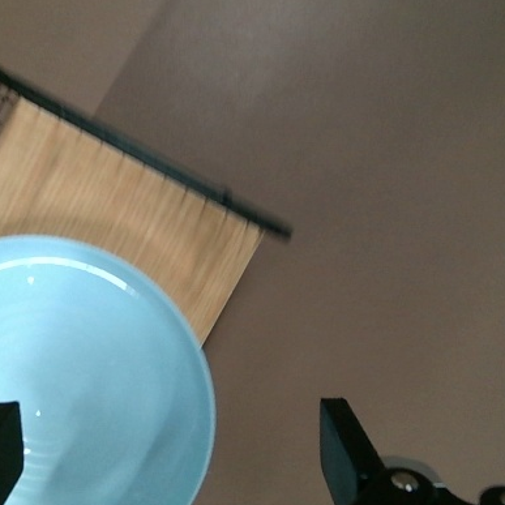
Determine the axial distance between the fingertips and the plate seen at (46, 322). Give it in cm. Roughly 10.3 centimeters
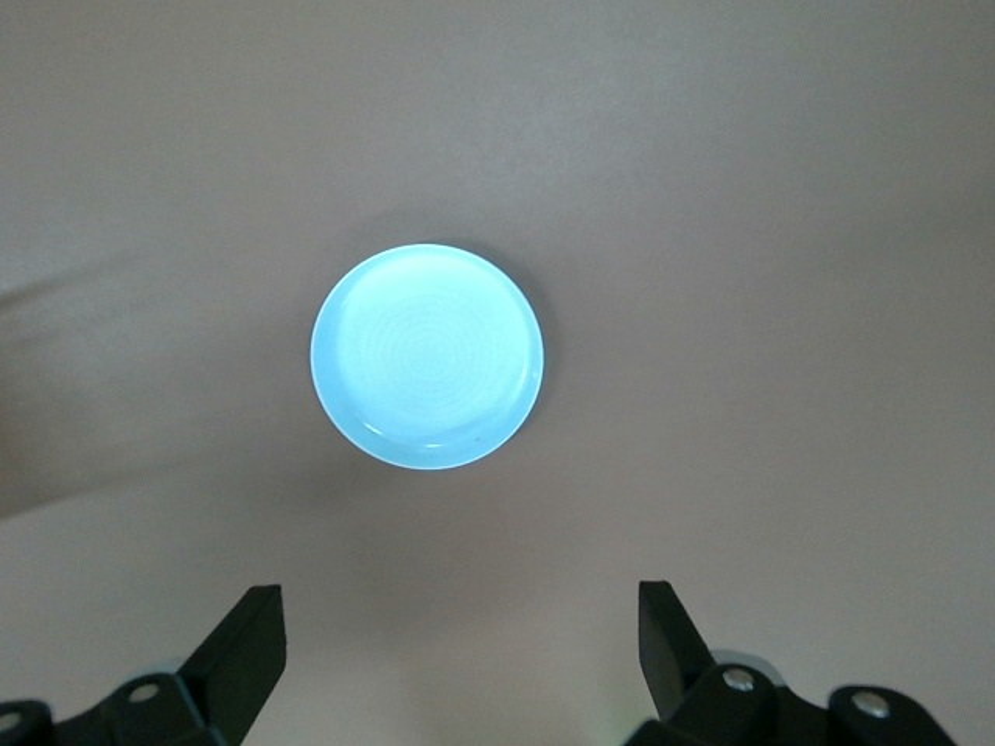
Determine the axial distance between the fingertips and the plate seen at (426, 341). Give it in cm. Roughly 33.7 centimeters
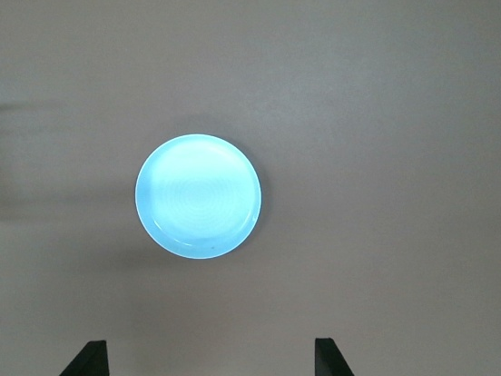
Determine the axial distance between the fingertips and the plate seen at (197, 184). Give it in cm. Roughly 37.2 centimeters
